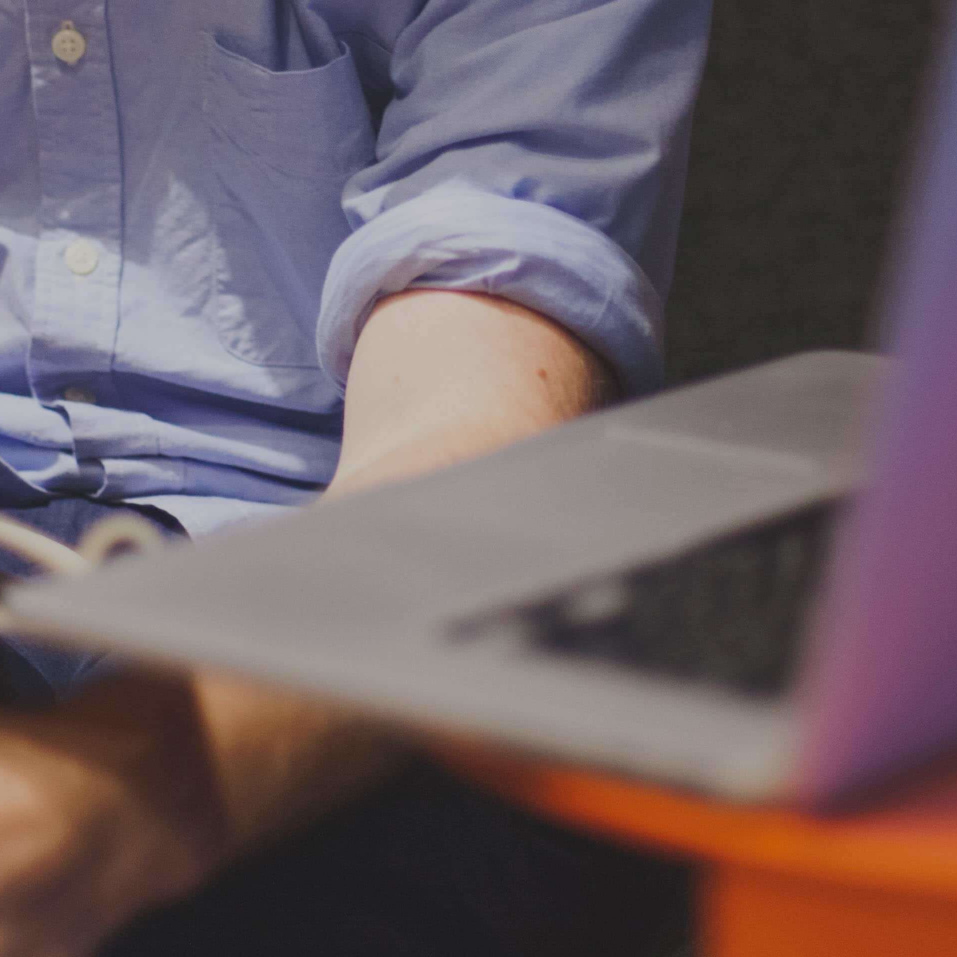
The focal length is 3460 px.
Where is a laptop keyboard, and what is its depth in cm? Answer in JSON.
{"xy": [693, 610], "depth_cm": 97.0}
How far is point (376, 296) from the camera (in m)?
1.360
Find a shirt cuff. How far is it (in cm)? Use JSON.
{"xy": [502, 270], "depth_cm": 131.7}
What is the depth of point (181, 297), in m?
1.501
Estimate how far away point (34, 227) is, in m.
1.510
